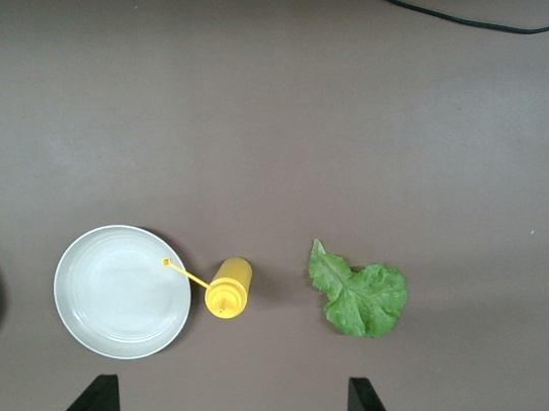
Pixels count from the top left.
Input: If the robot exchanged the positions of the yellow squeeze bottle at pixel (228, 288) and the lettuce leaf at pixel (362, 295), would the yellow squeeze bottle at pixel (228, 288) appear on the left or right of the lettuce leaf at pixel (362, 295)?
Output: right
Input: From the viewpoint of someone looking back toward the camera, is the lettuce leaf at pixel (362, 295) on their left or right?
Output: left
